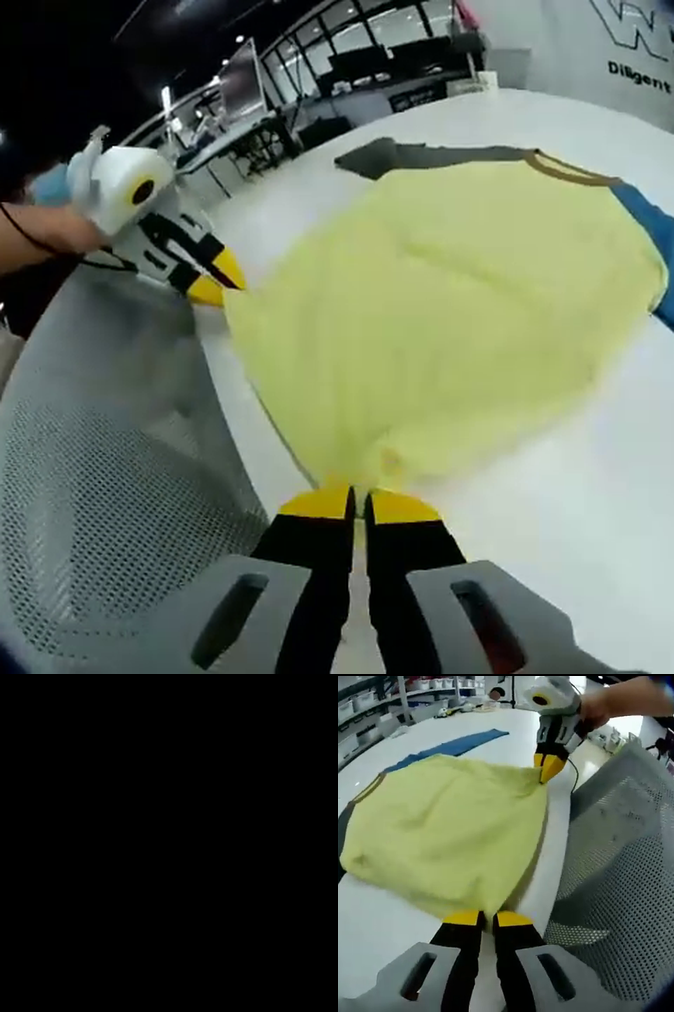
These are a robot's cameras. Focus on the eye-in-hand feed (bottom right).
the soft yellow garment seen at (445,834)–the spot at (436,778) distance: 5.8 inches.
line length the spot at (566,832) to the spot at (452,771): 9.3 inches.
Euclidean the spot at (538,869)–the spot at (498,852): 1.9 inches.
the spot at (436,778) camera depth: 9.6 inches.
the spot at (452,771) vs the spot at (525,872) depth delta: 3.8 inches.
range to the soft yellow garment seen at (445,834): 6.8 inches.
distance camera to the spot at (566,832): 7.8 inches.
